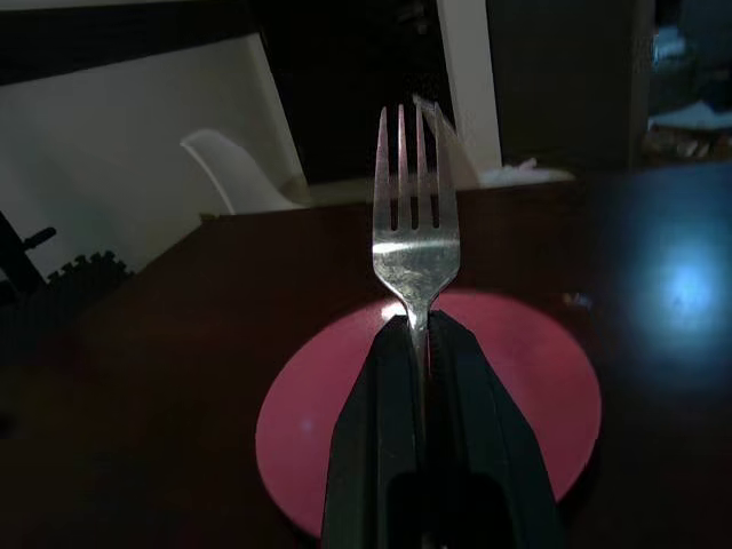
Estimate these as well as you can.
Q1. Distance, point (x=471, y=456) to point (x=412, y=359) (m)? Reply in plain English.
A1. The 3D distance between point (x=471, y=456) and point (x=412, y=359) comes to 0.028 metres.

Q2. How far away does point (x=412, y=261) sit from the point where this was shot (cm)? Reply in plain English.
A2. The range from the camera to point (x=412, y=261) is 11.8 centimetres.

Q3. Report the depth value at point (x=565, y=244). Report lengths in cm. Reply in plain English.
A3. From the viewpoint of this photo, point (x=565, y=244) is 43.2 centimetres away.

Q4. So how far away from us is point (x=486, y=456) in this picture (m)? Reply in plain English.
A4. Seen from the camera, point (x=486, y=456) lies at a depth of 0.068 metres.

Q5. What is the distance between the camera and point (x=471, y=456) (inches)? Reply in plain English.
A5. The estimated depth of point (x=471, y=456) from the camera is 2.7 inches.

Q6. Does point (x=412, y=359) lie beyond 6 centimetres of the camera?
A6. yes

